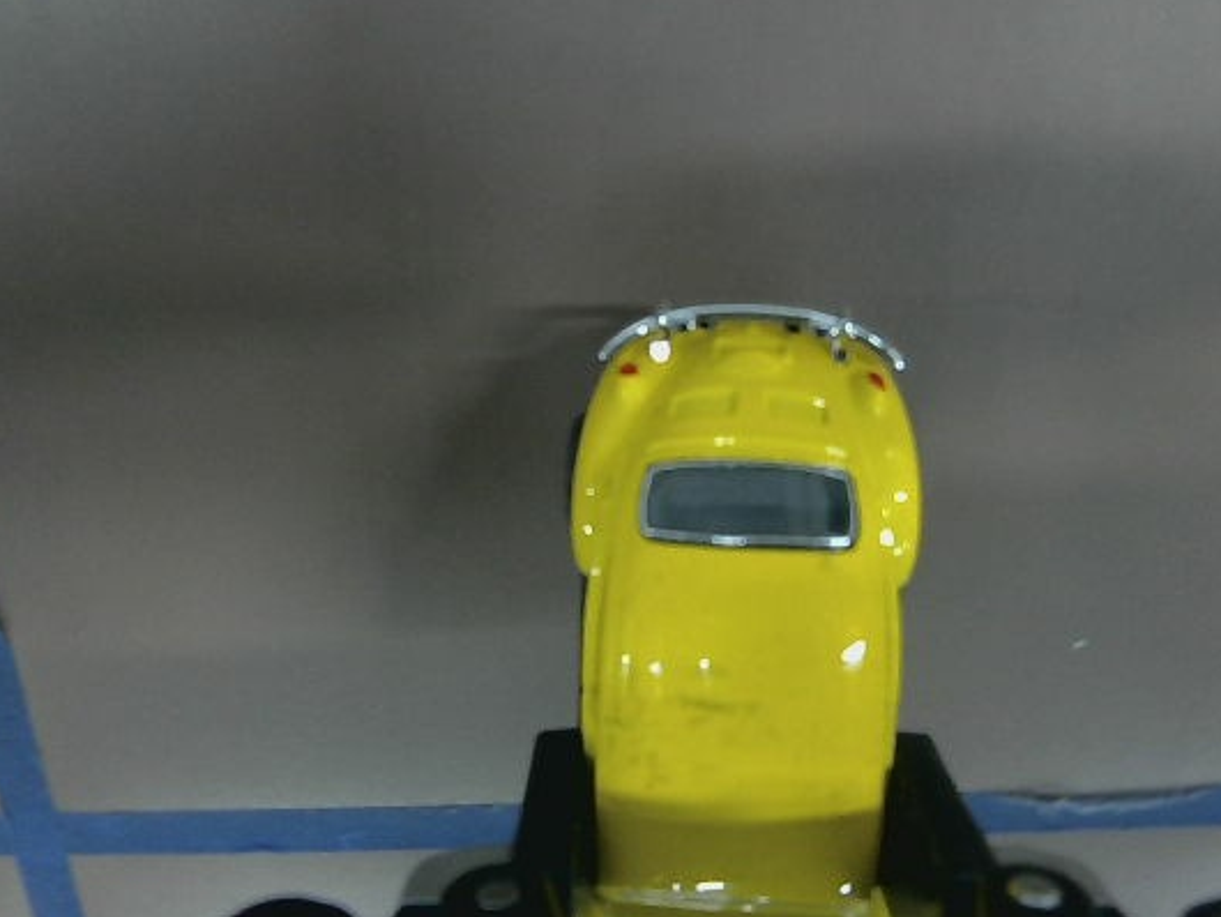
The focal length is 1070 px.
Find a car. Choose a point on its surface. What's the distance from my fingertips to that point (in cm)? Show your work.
Where the fingertips would meet: pixel (729, 796), depth ≈ 16.0 cm
Car: pixel (745, 489), depth ≈ 13.2 cm
Ahead = object depth - fingertip depth = 13.2 - 16.0 = -2.8 cm
Right of the fingertips ≈ 0.0 cm
Down from the fingertips ≈ -4.8 cm
Total distance = √(ahead² + right² + down²) = √((-2.8)² + 0.0² + (-4.8)²) = 5.6 cm
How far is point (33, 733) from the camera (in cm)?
19.5
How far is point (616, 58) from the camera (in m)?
0.15
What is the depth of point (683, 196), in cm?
15.9
